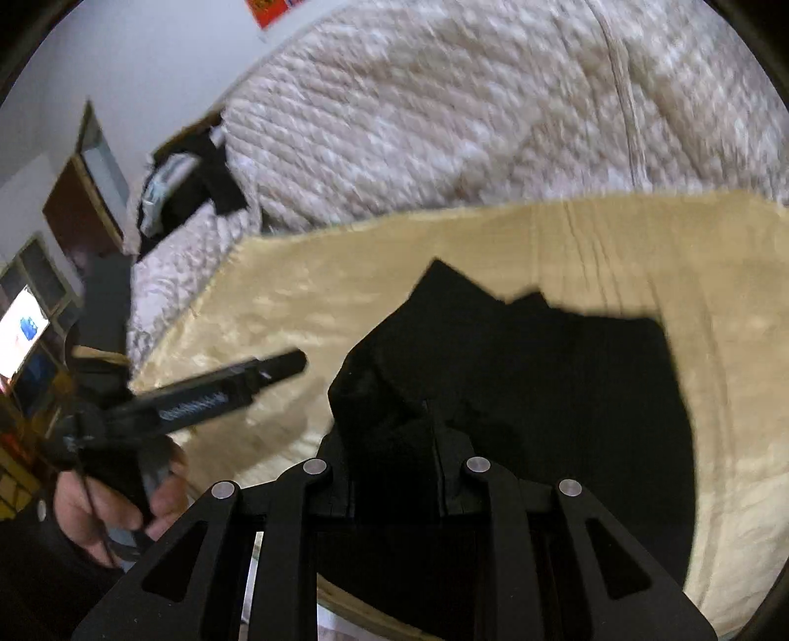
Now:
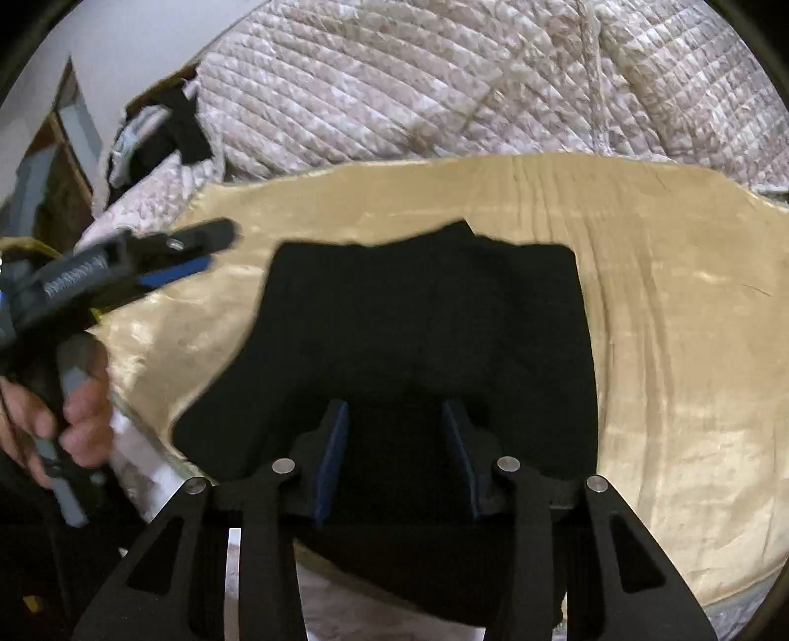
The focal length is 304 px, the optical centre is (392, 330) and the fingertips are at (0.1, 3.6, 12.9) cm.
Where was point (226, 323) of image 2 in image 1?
[288, 397]
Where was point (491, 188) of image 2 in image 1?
[551, 244]
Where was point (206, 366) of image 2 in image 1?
[272, 445]
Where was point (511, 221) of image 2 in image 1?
[579, 284]
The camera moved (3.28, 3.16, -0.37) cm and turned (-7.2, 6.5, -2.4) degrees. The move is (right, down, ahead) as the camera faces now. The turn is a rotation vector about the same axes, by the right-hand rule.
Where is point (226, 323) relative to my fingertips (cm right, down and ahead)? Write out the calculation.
In image 1: (288, 397)
Lens distortion: too large to triangulate
Depth: about 25.1 cm
Right of the camera: about -15.3 cm
Down from the camera: about -0.6 cm
From the fingertips = (right, down, depth) - fingertips = (-15.3, -0.6, 25.1) - (0.1, 3.6, 12.9) = (-15.4, -4.2, 12.2) cm
Between the fingers? no
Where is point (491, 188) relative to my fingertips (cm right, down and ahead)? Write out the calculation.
In image 1: (551, 244)
Lens distortion: too large to triangulate
Depth: about 28.5 cm
Right of the camera: about 10.5 cm
Down from the camera: about -15.1 cm
From the fingertips = (right, down, depth) - fingertips = (10.5, -15.1, 28.5) - (0.1, 3.6, 12.9) = (10.4, -18.7, 15.6) cm
Between the fingers? no
